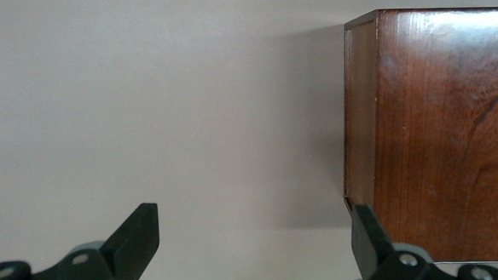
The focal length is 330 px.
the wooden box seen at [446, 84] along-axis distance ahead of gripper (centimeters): 26.1
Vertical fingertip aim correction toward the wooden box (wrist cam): up
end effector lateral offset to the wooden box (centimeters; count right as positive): 22.8
